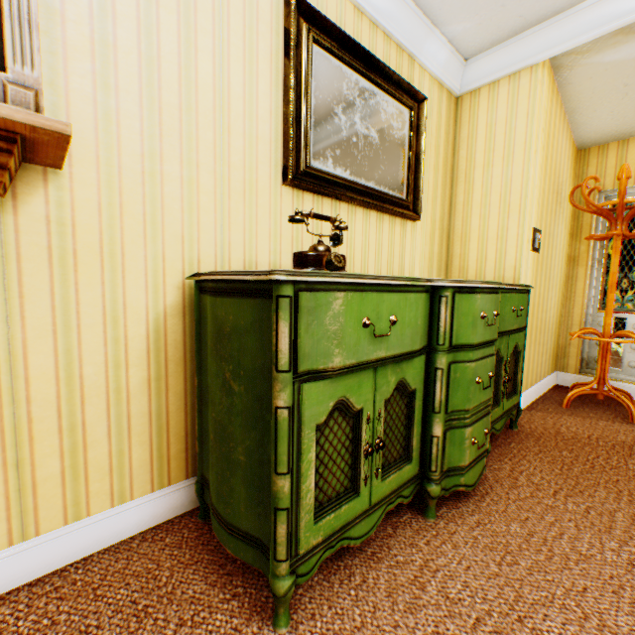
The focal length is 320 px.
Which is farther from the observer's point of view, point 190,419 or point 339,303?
point 190,419

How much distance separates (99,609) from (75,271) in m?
1.23

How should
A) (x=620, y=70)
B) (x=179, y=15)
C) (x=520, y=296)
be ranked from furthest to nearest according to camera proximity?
(x=620, y=70) → (x=520, y=296) → (x=179, y=15)

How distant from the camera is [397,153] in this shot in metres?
2.50

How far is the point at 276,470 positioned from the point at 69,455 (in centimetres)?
91

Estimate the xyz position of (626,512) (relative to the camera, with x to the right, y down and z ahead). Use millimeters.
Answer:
(1633, 1030, 1678)

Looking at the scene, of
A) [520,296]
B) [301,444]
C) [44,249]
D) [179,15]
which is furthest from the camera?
[520,296]

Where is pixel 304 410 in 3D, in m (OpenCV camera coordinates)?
(-0.04, 0.30, 1.02)

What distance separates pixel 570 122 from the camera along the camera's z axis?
3.35 meters

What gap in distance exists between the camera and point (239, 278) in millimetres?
1052

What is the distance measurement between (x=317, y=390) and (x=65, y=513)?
1.18m

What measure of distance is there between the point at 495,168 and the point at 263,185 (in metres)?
2.27

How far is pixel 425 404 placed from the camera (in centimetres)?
158

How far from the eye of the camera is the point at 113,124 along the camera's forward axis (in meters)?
1.28

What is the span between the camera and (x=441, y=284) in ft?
4.71

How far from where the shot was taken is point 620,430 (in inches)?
106

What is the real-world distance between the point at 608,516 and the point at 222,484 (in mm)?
1959

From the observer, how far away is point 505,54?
8.77ft

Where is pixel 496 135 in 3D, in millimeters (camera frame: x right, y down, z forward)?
(1592, -1618, 2822)

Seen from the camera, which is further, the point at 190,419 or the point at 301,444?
the point at 190,419

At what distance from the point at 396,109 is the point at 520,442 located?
2.72m

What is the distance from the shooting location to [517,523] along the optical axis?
1.58m

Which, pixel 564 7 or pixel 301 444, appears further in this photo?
pixel 564 7
